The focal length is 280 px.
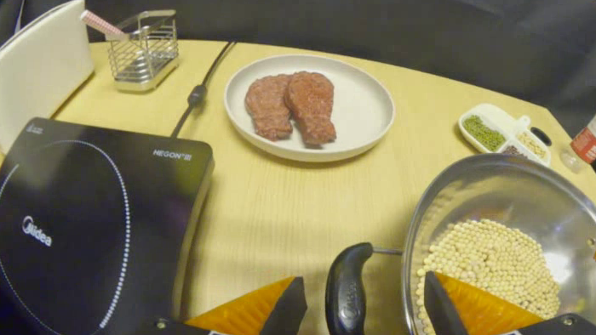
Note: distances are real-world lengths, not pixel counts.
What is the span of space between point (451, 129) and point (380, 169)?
16.9 centimetres

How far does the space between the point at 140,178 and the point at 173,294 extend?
10.9 cm

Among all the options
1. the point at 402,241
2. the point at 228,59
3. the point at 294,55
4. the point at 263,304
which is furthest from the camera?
the point at 228,59

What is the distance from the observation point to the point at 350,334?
0.337 feet

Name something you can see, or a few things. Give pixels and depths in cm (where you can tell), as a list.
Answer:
- wooden table (282, 215): 24.9 cm
- black induction cooktop (77, 227)

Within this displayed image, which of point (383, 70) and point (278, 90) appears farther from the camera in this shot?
point (383, 70)

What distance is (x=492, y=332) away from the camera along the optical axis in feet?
0.223

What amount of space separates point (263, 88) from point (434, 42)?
388 mm

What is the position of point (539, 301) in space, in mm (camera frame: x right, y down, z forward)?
(223, 163, 157)

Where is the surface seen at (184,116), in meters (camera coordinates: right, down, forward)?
(-0.138, -0.064, 0.298)

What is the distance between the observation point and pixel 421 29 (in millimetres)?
444

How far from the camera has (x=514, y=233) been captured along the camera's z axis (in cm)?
21.4

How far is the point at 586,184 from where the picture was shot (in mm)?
300

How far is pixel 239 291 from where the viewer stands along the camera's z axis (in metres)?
0.196

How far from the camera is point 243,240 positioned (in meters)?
0.229

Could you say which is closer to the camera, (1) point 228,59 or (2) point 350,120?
(2) point 350,120

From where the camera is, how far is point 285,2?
1.423 feet

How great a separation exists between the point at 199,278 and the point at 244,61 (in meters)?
0.388
